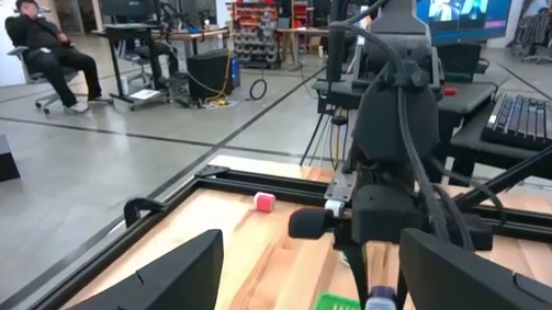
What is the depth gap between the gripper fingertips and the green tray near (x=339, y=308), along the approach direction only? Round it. 0.24 m
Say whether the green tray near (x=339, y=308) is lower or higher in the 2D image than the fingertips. lower
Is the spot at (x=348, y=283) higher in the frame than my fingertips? no
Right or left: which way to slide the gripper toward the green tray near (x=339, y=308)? right
